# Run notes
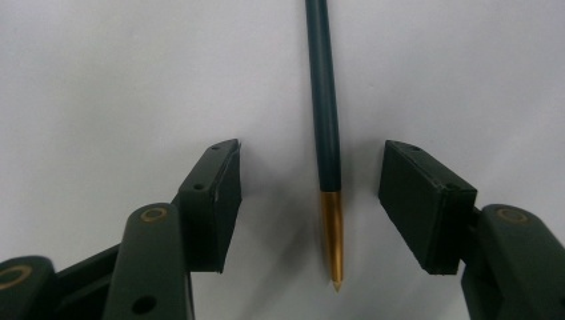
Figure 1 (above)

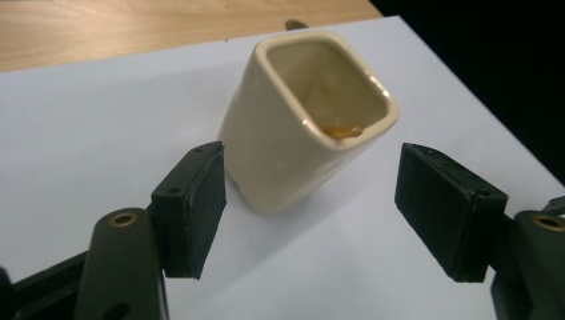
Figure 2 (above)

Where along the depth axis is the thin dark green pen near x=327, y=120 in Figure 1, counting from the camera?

99 mm

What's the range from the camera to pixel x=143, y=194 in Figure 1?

111 mm

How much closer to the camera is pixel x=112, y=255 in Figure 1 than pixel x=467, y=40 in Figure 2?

496 mm

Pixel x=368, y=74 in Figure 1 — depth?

101 mm

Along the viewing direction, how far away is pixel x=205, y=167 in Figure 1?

78 mm

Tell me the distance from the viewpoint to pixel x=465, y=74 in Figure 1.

100 mm

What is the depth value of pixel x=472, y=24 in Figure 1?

97 mm

